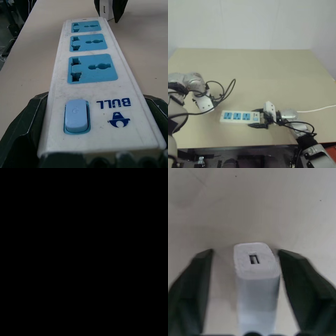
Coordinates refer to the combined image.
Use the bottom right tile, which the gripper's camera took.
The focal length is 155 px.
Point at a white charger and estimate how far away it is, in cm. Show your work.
Pixel: (256, 280)
Edges: (237, 290), (279, 287)
Apparent size = sqrt((279 - 237)^2 + (290 - 287)^2) = 42 px
True size ≈ 2.2 cm
Depth = focal length * true size / apparent size = 155 * 2.2 / 42 = 8.1 cm
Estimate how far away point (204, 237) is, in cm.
9.8
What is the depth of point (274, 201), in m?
0.090
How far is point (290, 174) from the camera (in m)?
0.084
